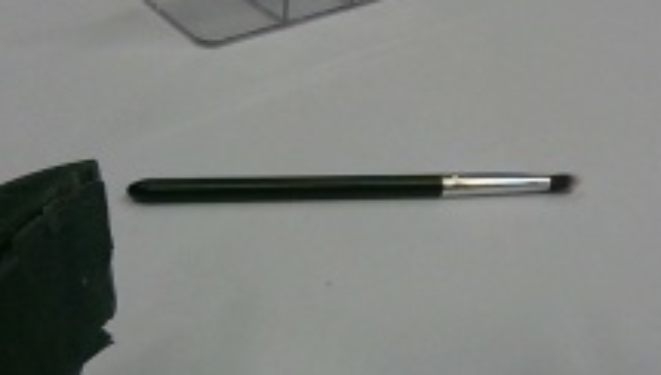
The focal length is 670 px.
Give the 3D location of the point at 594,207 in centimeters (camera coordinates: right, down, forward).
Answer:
(9.5, 0.7, 23.5)

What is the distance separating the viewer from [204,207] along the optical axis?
0.217 meters

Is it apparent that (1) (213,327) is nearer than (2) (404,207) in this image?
Yes

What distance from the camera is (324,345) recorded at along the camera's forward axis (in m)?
0.182

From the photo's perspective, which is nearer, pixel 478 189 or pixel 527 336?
pixel 527 336

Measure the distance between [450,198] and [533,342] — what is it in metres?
0.062

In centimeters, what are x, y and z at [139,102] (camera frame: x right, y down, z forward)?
(-7.2, -3.2, 25.7)

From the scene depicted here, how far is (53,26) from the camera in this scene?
294 mm

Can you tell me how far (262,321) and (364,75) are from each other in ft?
0.446

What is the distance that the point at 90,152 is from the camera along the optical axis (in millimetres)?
233

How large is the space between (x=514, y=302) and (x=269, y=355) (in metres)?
0.075

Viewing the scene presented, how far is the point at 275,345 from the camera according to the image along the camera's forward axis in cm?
18.0

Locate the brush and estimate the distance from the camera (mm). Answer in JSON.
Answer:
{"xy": [348, 185], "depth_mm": 226}

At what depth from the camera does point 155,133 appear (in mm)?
244

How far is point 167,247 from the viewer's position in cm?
20.3

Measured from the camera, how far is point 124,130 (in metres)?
0.243

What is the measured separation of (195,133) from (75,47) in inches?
3.07

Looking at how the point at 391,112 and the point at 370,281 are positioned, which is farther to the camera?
the point at 391,112
